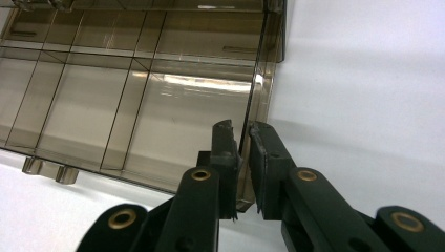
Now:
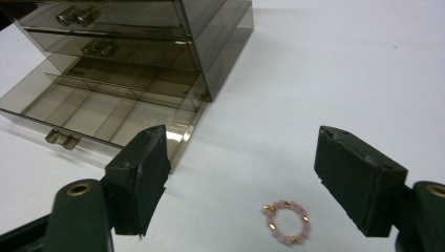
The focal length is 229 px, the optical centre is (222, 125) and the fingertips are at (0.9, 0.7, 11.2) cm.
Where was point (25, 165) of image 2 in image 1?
[11, 206]
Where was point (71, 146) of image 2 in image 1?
[71, 179]
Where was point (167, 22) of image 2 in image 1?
out of view
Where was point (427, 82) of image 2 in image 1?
out of view
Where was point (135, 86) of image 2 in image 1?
[138, 47]
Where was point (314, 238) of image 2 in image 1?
out of view
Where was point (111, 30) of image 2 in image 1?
out of view
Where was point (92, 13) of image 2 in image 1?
out of view
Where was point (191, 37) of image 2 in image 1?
out of view
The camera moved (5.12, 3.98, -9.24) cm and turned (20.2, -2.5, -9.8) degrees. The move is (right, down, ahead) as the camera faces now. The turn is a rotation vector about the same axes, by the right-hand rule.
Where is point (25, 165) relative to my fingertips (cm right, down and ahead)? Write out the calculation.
Same point in image 1: (11, 206)
Lens distortion: small
Without the rotation = (11, 206) rotated by (-20.2, 2.5, 9.8) degrees = (-26, 262)
Disparity in y = 262 - 165 = 97 px
Pixels from centre = 262 - 125 = 137 px
Depth = (focal length * move down - pixels from centre * move ahead) / disparity = (229 * 3.98 - 137 * (-9.24)) / 97 = (911.42 - (-1265.88)) / 97 = 2177.3 / 97 = 22.4 cm
Right of the camera ≈ -19.4 cm
Down from the camera ≈ 4.0 cm
From the fingertips = (right, down, depth) - fingertips = (-19.4, 4.0, 22.4) - (0.9, 0.7, 11.2) = (-20.3, 3.3, 11.2) cm
Is that point where the fingertips would close? no
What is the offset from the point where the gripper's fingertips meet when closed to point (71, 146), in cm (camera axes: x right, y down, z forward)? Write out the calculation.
Same point in image 1: (71, 179)
Lens distortion: small
Without the rotation = (71, 179) rotated by (-20.2, 2.5, 9.8) degrees = (51, 241)
Disparity in y = 241 - 146 = 95 px
Pixels from centre = 241 - 125 = 116 px
Depth = (focal length * move down - pixels from centre * move ahead) / disparity = (229 * 3.98 - 116 * (-9.24)) / 95 = (911.42 - (-1071.84)) / 95 = 1983.26 / 95 = 20.9 cm
Right of the camera = (x - centre x) * depth / focal length = (71 - 222) * 20.9 / 229 = -13.8 cm
Down from the camera = (y - centre y) * depth / focal length = (146 - 125) * 20.9 / 229 = 1.9 cm
From the fingertips = (right, down, depth) - fingertips = (-13.8, 1.9, 20.9) - (0.9, 0.7, 11.2) = (-14.7, 1.2, 9.7) cm
Is that point where the fingertips would close? no
